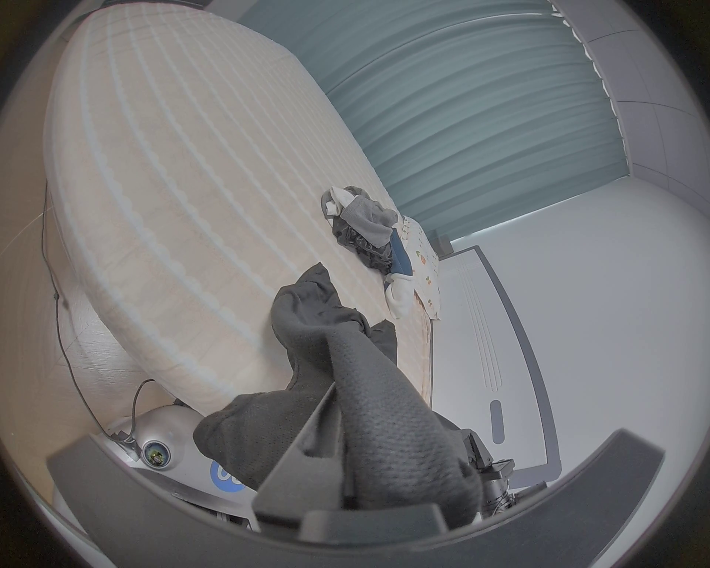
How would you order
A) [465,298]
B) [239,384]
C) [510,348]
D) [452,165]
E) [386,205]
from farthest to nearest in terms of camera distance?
[452,165] > [386,205] > [465,298] > [510,348] > [239,384]

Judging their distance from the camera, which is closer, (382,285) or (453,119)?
(382,285)

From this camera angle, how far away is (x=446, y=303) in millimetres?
1051

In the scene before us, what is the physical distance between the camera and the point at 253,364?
0.236 metres

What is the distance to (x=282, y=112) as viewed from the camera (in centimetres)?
48.0

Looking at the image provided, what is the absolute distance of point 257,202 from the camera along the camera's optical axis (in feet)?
1.069

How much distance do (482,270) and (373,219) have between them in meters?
0.955

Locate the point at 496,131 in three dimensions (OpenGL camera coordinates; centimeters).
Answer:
(111.0, 118.9, -102.7)

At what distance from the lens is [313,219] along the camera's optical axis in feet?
1.499

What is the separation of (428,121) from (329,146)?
1075 mm

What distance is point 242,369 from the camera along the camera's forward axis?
0.221 meters

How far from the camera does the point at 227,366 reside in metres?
0.206

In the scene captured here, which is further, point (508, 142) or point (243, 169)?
point (508, 142)

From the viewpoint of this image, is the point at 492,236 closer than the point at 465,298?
No

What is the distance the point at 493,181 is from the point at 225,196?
185.7cm

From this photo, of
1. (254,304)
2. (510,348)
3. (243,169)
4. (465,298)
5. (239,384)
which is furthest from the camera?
(465,298)

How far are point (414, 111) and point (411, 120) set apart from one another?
84 mm

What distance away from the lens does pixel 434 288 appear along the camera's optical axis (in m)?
1.002

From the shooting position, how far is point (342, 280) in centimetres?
48.3

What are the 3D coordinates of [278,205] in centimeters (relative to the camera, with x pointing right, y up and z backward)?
(-15.7, 16.3, -36.8)

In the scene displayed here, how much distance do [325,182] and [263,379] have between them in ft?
1.858

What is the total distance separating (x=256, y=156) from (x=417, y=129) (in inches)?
58.27

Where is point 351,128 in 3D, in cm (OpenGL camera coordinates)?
(-1.7, 131.2, -135.6)
